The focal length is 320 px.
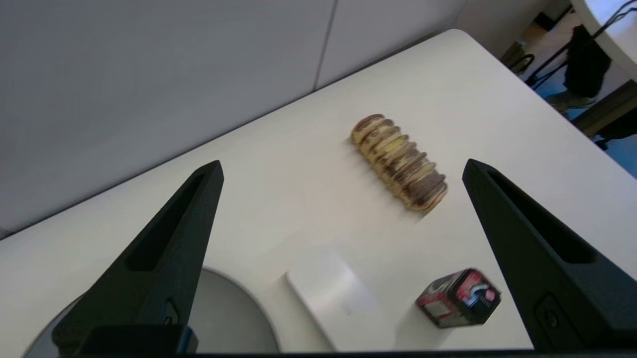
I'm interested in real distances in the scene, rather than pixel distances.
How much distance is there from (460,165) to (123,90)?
0.437m

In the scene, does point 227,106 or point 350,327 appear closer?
point 350,327

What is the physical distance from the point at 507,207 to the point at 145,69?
30.8 centimetres

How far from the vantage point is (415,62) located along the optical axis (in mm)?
572

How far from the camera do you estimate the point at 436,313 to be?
0.344 metres

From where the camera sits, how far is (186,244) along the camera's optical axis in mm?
86

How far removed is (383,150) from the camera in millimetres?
421

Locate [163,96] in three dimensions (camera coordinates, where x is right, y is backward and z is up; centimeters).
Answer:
(-16.1, -32.3, 8.8)

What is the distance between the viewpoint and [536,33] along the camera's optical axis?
6.582 ft

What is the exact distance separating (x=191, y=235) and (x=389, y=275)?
13.12 inches

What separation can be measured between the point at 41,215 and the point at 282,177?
0.879ft

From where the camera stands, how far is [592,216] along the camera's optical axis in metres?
0.485

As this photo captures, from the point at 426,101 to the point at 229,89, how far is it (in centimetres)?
32.2

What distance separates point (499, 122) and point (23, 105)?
0.608 m

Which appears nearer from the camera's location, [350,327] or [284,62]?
[350,327]

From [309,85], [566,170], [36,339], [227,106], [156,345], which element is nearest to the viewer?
[156,345]

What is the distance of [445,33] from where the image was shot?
0.627 metres

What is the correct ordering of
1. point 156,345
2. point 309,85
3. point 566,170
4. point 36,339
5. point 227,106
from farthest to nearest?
1. point 566,170
2. point 309,85
3. point 227,106
4. point 36,339
5. point 156,345

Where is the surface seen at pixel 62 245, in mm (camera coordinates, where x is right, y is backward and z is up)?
(-277, -337, -66)

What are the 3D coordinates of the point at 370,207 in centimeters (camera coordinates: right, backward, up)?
(6.2, -42.3, -3.2)

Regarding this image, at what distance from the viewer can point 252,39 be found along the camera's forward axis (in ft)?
1.104

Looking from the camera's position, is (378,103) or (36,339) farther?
(378,103)

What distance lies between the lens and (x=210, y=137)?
16.86 inches
